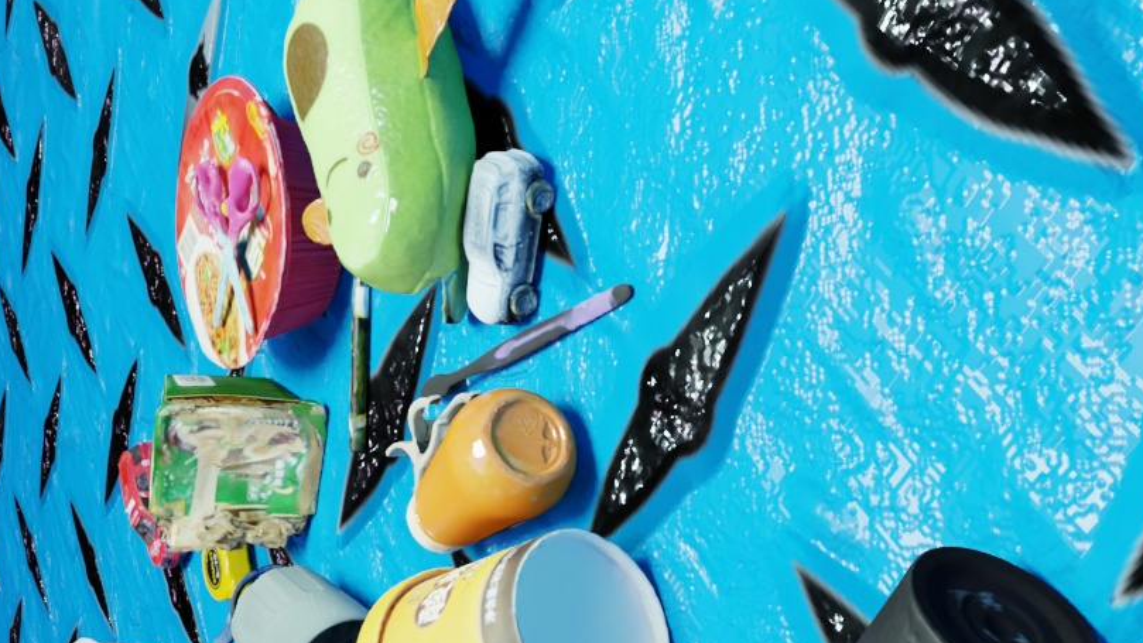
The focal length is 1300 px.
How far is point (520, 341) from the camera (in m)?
0.678
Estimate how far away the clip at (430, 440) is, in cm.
75.0
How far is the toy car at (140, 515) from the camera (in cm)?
116.9
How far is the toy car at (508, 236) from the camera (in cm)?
67.1
